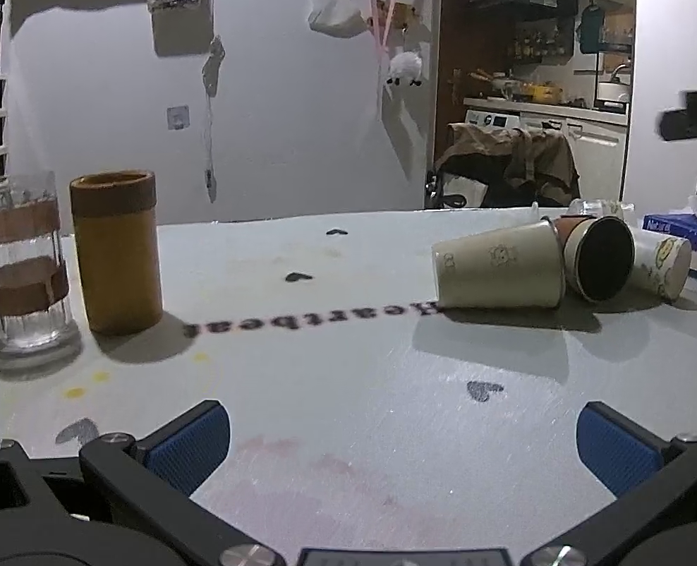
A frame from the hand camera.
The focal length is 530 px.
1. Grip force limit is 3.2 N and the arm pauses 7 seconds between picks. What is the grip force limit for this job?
3.2 N
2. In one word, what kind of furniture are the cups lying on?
Table
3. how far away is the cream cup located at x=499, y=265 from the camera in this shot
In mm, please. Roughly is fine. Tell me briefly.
About 406mm.
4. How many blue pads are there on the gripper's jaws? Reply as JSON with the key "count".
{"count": 2}
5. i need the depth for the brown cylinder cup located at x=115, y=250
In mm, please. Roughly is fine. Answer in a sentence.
The depth is 372mm.
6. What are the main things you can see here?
Cups, a clear glass, a brown cylinder, gripper jaws
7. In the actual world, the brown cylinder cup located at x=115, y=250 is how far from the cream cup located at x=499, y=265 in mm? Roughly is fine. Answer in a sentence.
They're about 299mm apart.
